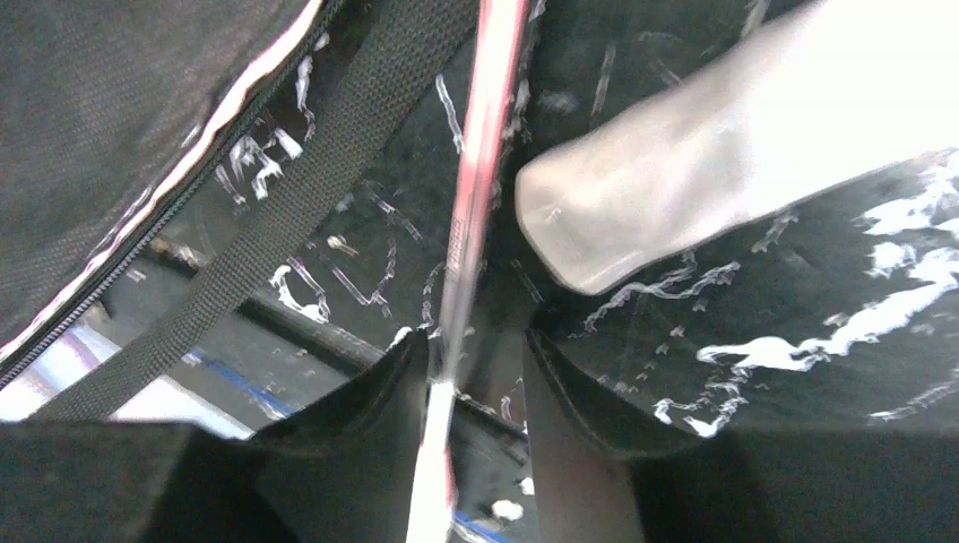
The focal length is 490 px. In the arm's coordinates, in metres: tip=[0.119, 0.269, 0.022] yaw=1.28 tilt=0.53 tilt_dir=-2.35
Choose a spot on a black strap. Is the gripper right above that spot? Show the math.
Black strap: pixel (417, 33)
Spot straight below the gripper: (489, 323)
Offset right in the picture ≈ -0.018 m
Offset up in the picture ≈ 0.083 m
Picture right, in the arm's axes = (cos(yaw), sin(yaw)) = (cos(1.28), sin(1.28)) = (0.287, 0.958)
Picture up, in the arm's axes = (-sin(yaw), cos(yaw)) = (-0.958, 0.287)
Move = offset right * picture right + offset up * picture up = -0.018 * (0.287, 0.958) + 0.083 * (-0.958, 0.287) = (-0.085, 0.007) m
Goal = tip + move = (0.119, 0.269) + (-0.085, 0.007) = (0.034, 0.276) m
Distance to move = sqrt((-0.085)^2 + 0.007^2) = 0.085 m
Lined up (within 0.02 m)? 0.085 >= 0.02, so no
